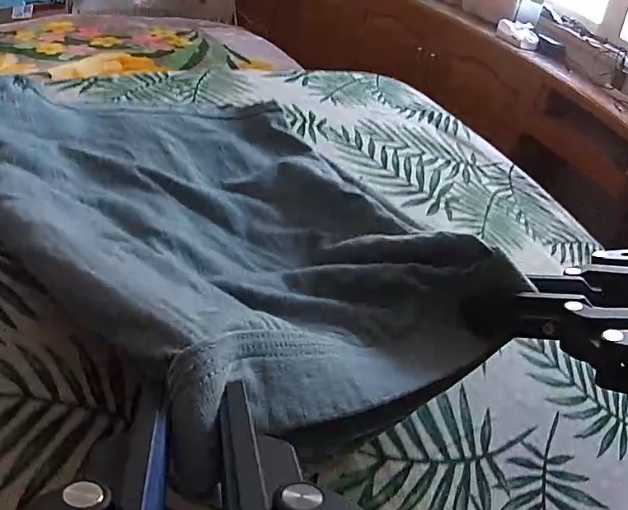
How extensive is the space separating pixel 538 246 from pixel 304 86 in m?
0.253

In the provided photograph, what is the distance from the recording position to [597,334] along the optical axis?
0.153 metres

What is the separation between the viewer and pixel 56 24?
1167 mm

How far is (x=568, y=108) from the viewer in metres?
1.214

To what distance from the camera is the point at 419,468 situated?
0.192 metres

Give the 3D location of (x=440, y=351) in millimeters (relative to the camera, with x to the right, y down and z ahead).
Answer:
(49, 35, 187)

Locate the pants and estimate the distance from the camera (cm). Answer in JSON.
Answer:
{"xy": [208, 208], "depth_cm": 25.1}

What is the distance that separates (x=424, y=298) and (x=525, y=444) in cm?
9.4

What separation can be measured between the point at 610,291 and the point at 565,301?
0.035 metres

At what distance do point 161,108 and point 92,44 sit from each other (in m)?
0.959

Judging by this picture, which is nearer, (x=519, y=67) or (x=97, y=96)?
(x=97, y=96)

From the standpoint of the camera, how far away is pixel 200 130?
327mm

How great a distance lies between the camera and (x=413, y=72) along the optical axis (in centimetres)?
158.4

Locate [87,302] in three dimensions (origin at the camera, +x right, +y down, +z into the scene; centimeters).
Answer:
(-7.5, 1.6, 15.8)

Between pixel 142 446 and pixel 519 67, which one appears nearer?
pixel 142 446

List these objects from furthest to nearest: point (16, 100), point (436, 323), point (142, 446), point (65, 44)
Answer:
point (65, 44)
point (16, 100)
point (436, 323)
point (142, 446)

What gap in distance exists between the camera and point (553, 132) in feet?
4.137

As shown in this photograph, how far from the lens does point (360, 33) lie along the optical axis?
1699mm
